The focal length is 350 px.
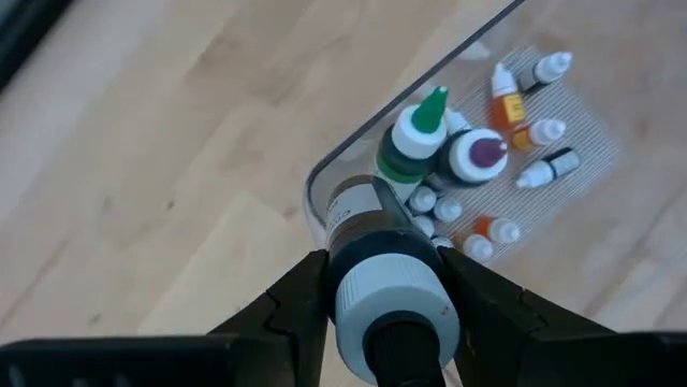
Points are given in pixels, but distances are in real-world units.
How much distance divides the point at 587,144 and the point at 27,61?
47.4 centimetres

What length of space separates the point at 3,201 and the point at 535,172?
0.44 m

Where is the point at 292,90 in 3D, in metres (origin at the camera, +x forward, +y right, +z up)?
(0.289, -0.045, 0.088)

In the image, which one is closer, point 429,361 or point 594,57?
point 429,361

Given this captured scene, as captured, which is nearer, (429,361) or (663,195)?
(429,361)

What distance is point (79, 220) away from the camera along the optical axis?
11.33 inches

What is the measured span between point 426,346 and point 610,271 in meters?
0.29

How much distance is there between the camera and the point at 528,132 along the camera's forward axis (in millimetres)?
270

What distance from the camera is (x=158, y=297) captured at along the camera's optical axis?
0.28 metres

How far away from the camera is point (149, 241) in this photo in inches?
11.29

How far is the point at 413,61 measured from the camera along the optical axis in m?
0.29

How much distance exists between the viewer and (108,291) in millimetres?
286

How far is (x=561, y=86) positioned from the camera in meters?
0.29

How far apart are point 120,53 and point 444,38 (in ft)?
0.90

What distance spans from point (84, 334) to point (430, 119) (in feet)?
1.05

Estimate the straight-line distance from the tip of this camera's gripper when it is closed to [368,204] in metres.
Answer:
0.02

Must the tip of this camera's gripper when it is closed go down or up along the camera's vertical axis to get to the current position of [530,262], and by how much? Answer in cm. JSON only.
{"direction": "down", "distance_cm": 3.5}

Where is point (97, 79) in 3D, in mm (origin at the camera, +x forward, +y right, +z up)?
(291, -211, 99)

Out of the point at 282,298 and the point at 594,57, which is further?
the point at 594,57

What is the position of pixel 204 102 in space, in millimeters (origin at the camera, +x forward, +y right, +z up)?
(289, -119, 79)

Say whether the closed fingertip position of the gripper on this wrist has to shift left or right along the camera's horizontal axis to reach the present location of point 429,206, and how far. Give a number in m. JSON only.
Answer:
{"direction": "right", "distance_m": 0.057}

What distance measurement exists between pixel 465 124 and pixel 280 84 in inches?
5.97

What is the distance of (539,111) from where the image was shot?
285mm

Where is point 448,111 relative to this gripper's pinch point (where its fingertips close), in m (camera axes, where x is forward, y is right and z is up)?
(0.149, 0.066, 0.083)

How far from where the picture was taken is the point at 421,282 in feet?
0.25
